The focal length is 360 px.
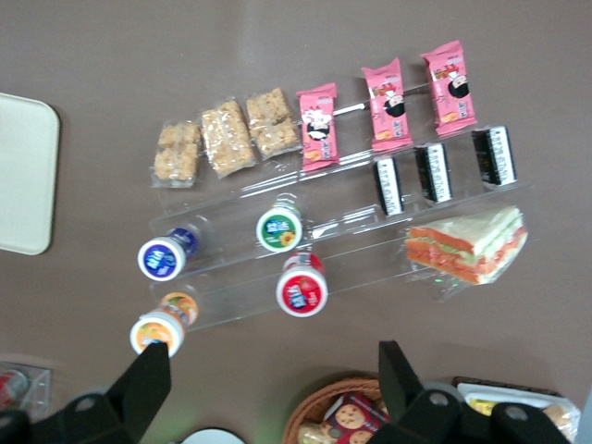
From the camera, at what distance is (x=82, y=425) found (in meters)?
0.09

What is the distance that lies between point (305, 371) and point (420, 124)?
47.9 cm

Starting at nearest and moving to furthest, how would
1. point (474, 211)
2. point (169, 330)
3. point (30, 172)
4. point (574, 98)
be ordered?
point (169, 330), point (474, 211), point (574, 98), point (30, 172)

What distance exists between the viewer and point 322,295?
0.39 meters

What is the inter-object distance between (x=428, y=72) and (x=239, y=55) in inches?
11.55

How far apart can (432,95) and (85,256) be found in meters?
0.64

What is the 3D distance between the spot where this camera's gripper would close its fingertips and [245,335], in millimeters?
524

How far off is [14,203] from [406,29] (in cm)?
72.1

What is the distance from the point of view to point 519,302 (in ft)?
2.05

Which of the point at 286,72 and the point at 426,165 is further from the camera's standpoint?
the point at 286,72

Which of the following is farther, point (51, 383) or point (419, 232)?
point (51, 383)

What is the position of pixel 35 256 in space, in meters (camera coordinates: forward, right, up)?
(0.634, -0.475, -0.061)

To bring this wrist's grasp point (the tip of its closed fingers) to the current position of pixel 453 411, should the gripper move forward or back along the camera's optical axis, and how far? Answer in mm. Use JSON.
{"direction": "back", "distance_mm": 64}

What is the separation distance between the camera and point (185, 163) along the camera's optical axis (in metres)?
0.55

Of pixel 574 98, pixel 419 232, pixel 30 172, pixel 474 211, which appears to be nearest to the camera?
pixel 419 232

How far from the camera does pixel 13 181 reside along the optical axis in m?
0.61

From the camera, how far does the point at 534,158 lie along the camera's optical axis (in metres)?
0.58

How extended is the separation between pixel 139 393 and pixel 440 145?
0.43 meters

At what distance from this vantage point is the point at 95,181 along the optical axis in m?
0.61

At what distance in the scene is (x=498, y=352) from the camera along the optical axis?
643 millimetres

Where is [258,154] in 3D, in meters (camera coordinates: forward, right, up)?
(0.579, -0.067, 0.110)

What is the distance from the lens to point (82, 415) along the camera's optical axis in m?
0.09

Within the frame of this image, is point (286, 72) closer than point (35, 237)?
Yes

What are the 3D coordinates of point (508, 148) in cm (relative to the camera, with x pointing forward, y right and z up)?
(44.6, 26.3, 9.4)

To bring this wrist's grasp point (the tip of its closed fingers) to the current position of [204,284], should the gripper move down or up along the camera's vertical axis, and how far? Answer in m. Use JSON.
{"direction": "down", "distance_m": 0.057}

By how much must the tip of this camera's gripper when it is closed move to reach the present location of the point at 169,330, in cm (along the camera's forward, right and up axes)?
(25.1, -13.9, -7.0)

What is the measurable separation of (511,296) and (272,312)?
0.42 meters
